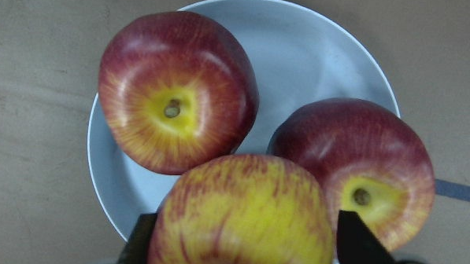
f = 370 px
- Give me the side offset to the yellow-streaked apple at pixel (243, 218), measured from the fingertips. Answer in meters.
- left 0.004 m
